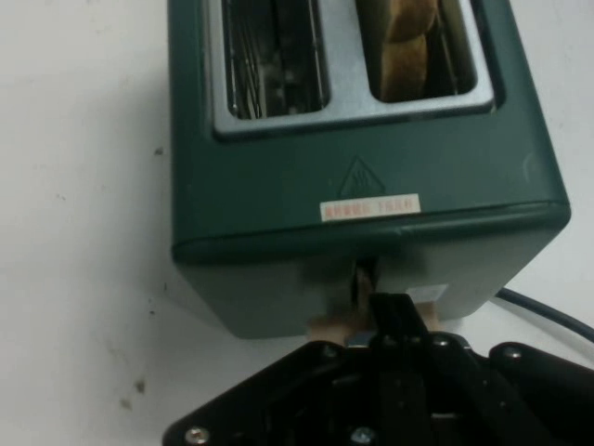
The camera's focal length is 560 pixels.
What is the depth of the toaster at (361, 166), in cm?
18.1
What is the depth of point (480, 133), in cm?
18.2
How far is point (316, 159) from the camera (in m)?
0.181
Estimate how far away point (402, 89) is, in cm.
22.1
